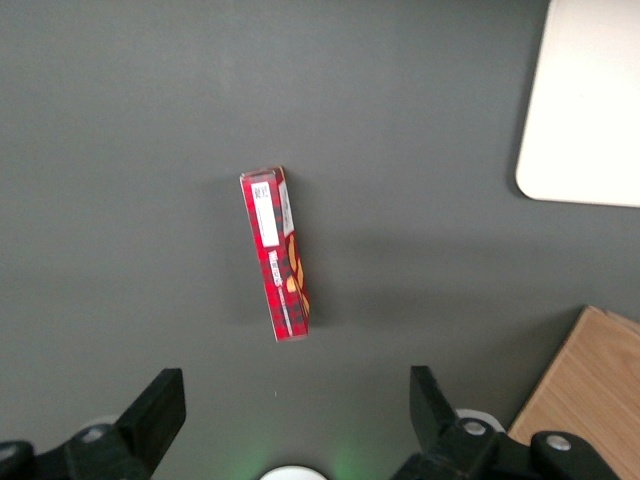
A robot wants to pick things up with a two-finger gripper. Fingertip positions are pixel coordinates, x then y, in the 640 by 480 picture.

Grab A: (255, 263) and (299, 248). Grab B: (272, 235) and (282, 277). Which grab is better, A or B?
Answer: A

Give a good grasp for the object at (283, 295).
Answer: [[255, 259], [299, 253]]

